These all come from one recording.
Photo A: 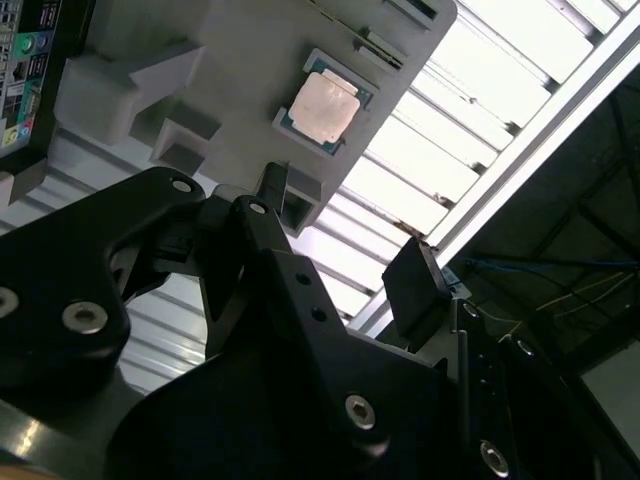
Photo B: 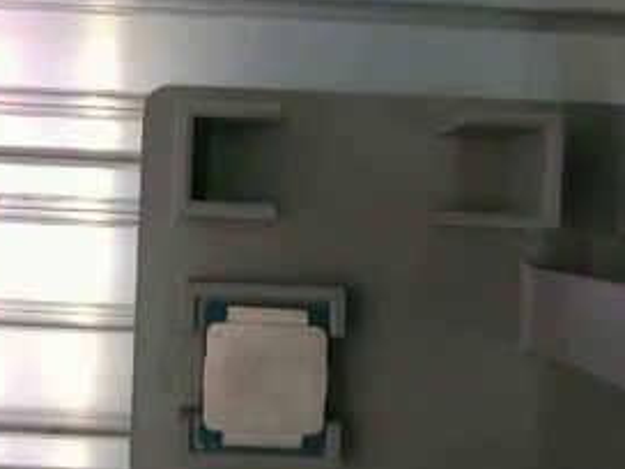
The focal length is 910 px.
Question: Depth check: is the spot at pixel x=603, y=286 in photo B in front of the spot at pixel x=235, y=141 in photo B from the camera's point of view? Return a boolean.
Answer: true

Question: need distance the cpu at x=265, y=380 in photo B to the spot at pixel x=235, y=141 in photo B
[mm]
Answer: 86 mm

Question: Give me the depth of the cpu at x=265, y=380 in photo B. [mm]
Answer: 319 mm

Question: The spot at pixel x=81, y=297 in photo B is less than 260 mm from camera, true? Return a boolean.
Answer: false

